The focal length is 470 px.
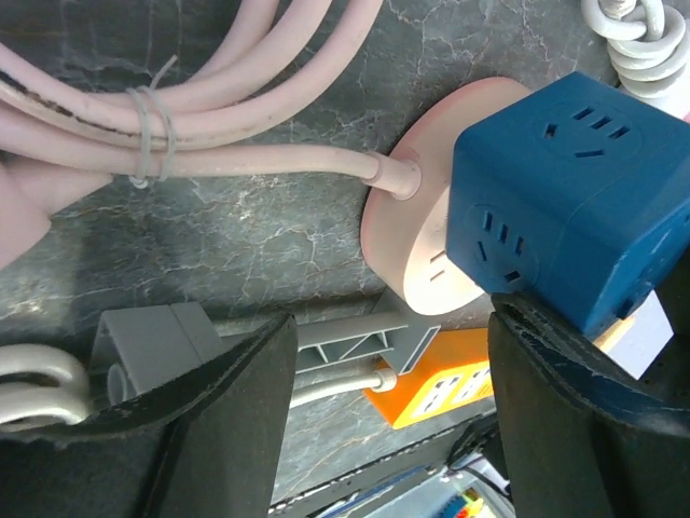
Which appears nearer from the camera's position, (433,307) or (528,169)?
(528,169)

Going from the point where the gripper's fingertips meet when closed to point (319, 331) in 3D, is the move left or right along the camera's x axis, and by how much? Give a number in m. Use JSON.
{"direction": "left", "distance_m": 0.024}

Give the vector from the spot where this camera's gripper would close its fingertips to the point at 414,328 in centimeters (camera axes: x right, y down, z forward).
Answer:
(1.8, 1.3, 6.5)

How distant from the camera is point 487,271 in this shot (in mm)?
154

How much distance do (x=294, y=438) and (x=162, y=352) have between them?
0.16 m

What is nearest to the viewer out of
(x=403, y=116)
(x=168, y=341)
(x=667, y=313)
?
(x=168, y=341)

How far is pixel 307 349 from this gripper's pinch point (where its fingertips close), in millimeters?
51

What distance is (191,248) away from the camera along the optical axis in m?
0.14

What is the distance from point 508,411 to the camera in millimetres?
114

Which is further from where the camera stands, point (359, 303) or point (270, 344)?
point (359, 303)

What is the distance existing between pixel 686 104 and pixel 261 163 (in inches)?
9.38

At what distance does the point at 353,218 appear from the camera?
18.0 centimetres

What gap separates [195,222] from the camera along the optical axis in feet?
0.46

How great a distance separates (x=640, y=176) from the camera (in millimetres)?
114

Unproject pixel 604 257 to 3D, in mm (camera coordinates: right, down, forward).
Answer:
(63, 0, 107)

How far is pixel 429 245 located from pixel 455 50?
6.7cm

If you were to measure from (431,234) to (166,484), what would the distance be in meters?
0.12

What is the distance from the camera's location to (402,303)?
21.8cm

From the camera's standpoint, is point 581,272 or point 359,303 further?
point 359,303

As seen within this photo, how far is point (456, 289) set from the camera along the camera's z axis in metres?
0.20

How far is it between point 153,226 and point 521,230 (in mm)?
102

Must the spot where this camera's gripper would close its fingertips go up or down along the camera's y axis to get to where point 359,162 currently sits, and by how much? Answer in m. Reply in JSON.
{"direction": "up", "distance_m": 0.047}

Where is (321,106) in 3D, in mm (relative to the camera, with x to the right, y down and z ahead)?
(-7, -45, 139)

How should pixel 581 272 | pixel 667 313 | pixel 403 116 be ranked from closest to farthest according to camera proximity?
pixel 581 272
pixel 403 116
pixel 667 313

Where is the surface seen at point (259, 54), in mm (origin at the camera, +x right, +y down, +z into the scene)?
(-18, -43, 101)

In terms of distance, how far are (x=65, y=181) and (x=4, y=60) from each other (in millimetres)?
23

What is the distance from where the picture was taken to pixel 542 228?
120 mm
